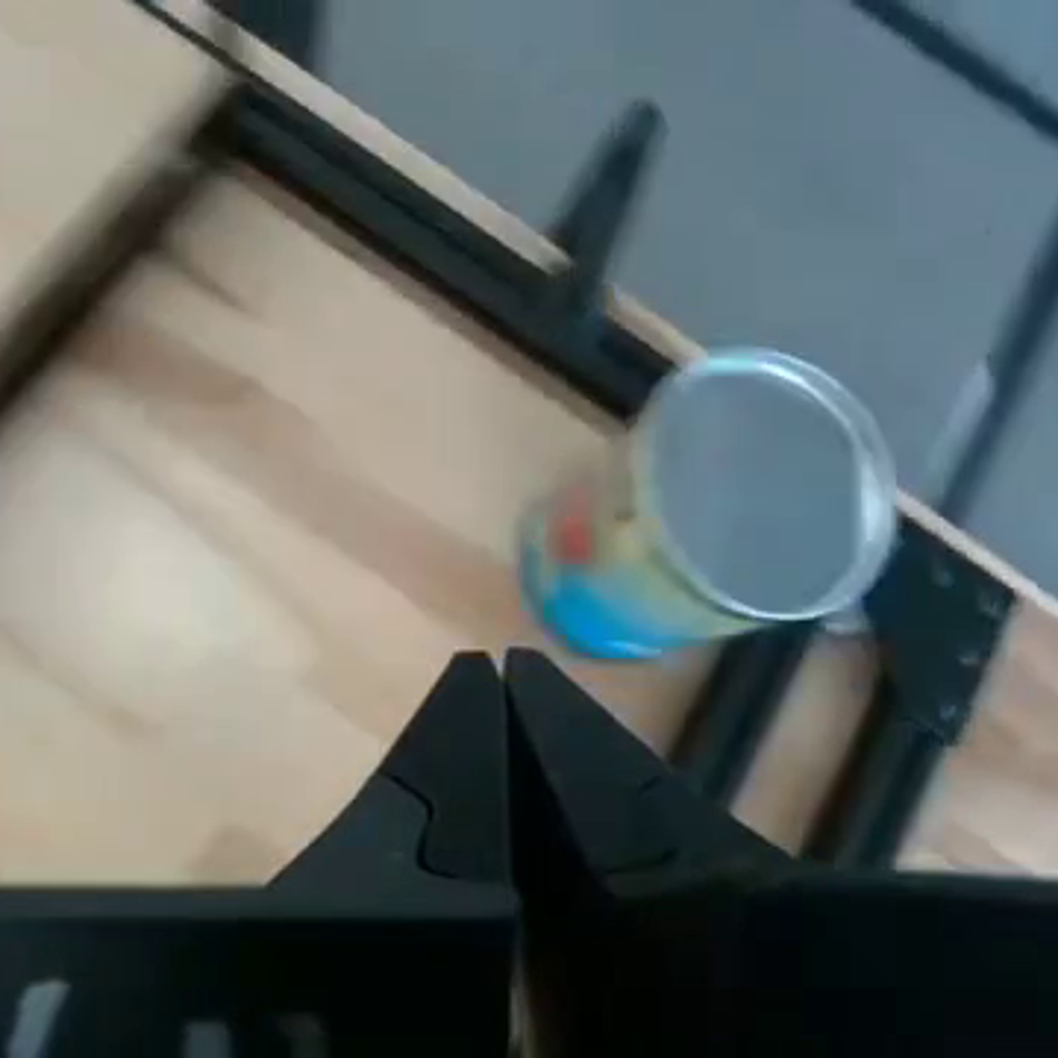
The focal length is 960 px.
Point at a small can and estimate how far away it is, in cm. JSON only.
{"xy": [715, 533], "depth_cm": 23.1}
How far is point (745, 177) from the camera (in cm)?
141.5
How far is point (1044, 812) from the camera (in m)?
0.325
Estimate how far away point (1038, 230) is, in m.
1.505
